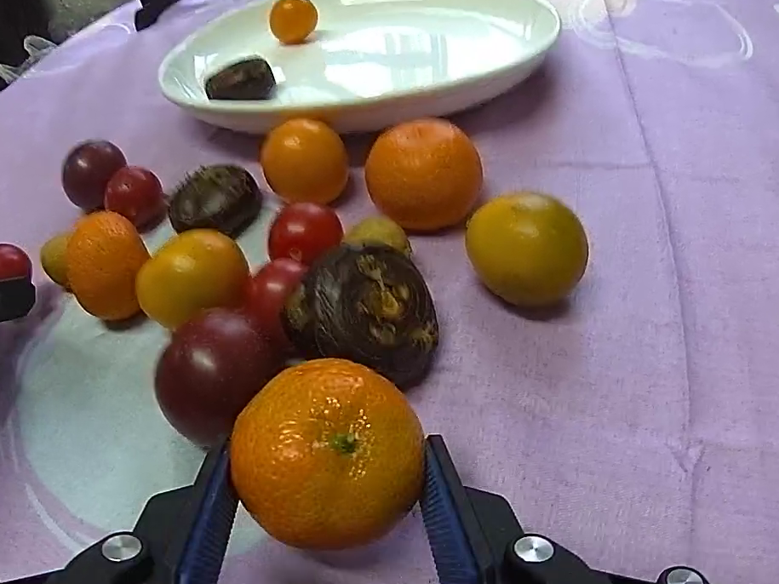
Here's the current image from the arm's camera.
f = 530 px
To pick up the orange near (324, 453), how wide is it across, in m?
0.042
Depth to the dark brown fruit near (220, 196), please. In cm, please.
22.2
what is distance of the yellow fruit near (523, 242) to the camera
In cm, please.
15.4
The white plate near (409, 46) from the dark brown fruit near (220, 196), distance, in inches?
7.5
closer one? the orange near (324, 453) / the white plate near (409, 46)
orange
